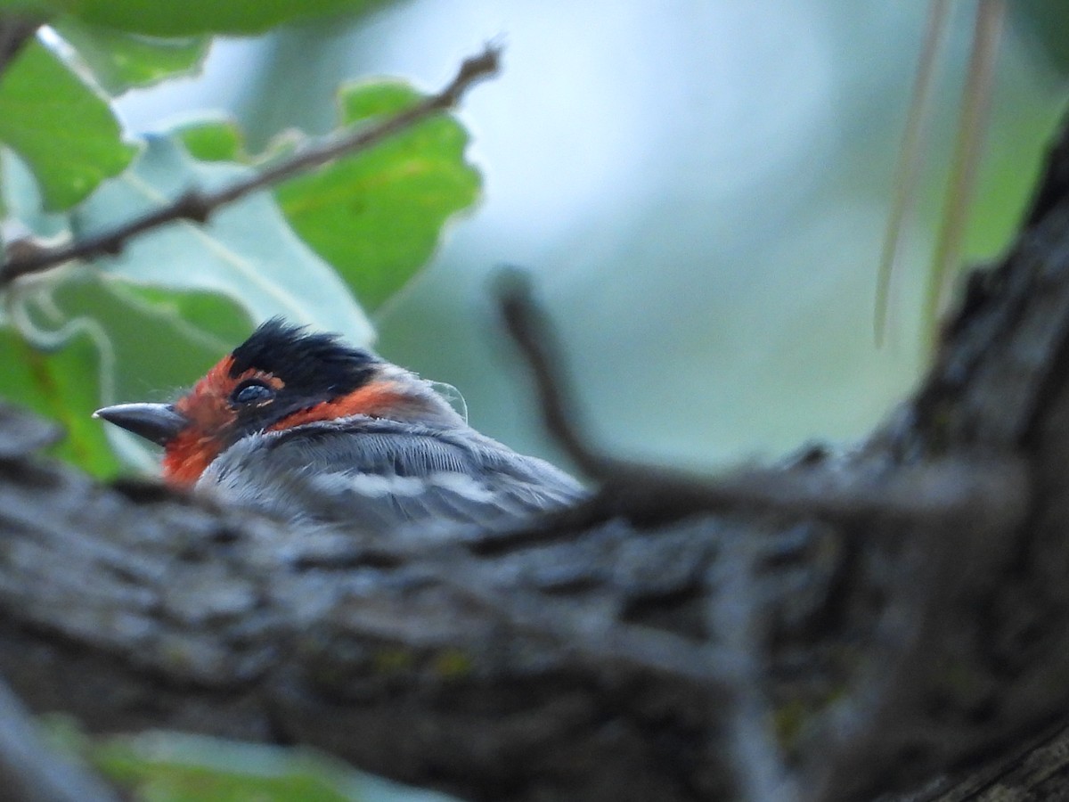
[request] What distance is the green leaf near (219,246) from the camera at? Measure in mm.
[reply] Roughly 239 mm from the viewpoint.
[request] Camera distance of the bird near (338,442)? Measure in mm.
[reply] The depth is 276 mm.
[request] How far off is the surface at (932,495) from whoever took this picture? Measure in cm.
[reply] Estimated at 14.6 cm.
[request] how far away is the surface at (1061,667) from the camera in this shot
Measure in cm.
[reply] 16.6 cm.
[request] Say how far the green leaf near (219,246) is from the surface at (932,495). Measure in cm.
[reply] Looks like 11.3 cm.
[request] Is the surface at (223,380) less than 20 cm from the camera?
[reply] no
